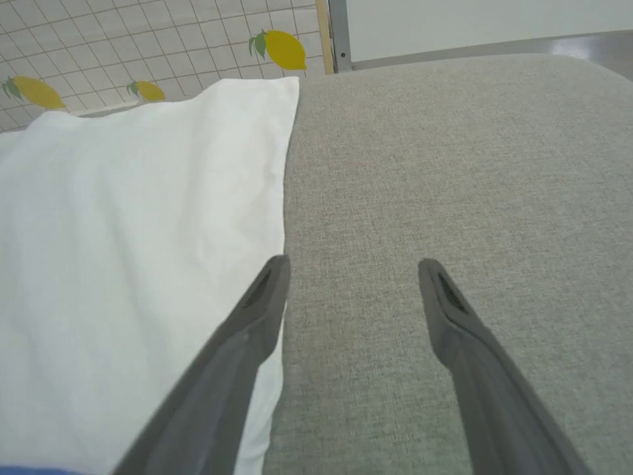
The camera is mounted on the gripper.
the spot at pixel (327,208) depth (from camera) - 17.6 cm
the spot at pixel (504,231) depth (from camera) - 15.8 cm
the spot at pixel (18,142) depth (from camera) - 27.9 cm
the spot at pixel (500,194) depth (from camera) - 17.3 cm
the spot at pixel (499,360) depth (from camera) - 6.4 cm
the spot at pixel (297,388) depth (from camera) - 12.2 cm
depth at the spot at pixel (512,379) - 6.0 cm
